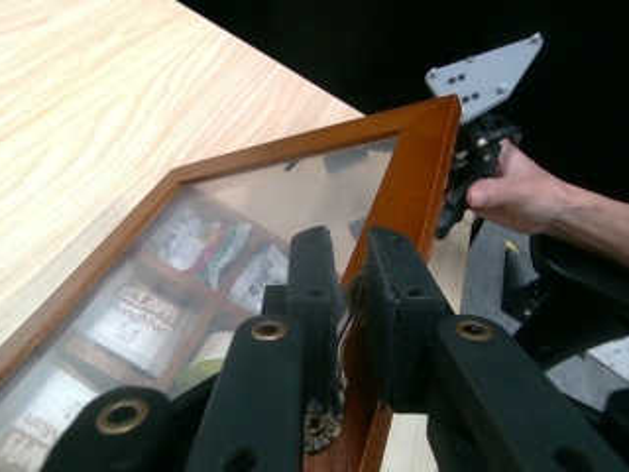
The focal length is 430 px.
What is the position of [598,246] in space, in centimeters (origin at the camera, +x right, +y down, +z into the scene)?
(26.5, 1.0, 40.1)

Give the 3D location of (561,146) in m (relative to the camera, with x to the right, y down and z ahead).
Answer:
(0.566, -0.205, 0.985)

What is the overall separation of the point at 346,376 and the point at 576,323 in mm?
459

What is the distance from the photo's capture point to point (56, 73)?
0.374m

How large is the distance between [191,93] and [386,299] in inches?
16.00

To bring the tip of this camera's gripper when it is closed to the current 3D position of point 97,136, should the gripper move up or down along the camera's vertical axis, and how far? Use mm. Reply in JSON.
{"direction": "up", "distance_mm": 91}

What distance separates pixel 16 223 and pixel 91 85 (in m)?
0.160

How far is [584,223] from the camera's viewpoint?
1.252ft

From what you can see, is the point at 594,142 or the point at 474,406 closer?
the point at 474,406

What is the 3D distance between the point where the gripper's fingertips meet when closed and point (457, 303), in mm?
334

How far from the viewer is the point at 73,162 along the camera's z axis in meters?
0.332

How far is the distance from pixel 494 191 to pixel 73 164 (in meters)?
0.330

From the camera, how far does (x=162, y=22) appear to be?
47.6 cm

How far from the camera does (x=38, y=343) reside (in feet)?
0.703

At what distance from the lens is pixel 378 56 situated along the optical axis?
36.88 inches

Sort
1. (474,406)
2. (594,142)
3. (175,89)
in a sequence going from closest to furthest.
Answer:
1. (474,406)
2. (175,89)
3. (594,142)

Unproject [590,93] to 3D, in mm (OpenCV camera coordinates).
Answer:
(560, -289, 869)

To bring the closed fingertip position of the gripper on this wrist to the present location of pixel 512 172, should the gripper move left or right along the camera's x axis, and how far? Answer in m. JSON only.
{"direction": "right", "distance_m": 0.155}

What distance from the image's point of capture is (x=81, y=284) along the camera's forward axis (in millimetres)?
235

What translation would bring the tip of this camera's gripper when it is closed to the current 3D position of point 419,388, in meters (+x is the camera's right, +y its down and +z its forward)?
(0.013, 0.022, -0.032)

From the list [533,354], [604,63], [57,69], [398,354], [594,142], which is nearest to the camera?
[398,354]

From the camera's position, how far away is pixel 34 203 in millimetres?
301

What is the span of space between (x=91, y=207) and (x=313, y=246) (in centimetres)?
27.1

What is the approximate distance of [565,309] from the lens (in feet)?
1.503

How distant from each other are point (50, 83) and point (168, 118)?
0.332 ft

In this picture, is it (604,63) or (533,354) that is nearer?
(533,354)
